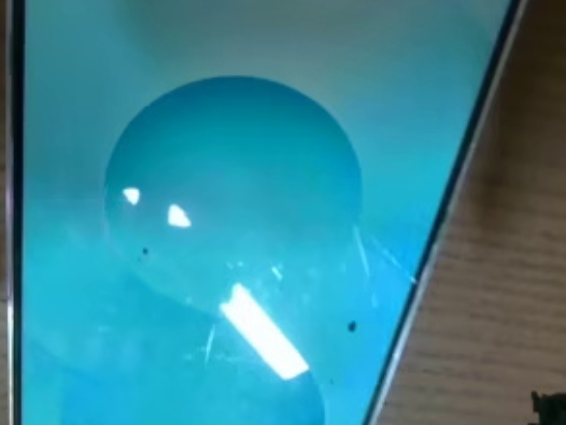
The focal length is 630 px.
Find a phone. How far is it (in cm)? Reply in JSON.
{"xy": [263, 24], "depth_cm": 8.8}
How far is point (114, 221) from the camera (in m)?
0.10
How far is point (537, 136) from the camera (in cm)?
10.6
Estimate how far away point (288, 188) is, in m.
0.10
